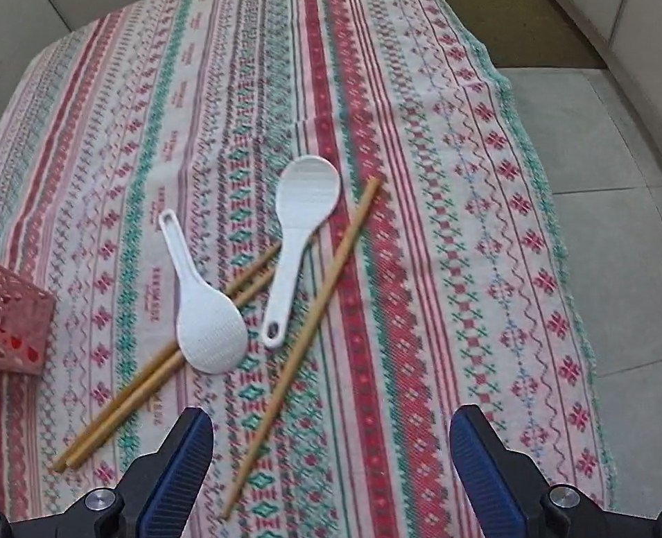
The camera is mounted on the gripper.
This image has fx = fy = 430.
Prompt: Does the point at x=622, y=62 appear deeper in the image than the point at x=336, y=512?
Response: yep

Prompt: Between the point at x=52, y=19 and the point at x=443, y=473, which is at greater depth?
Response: the point at x=52, y=19

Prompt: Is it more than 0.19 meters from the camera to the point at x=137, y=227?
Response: yep

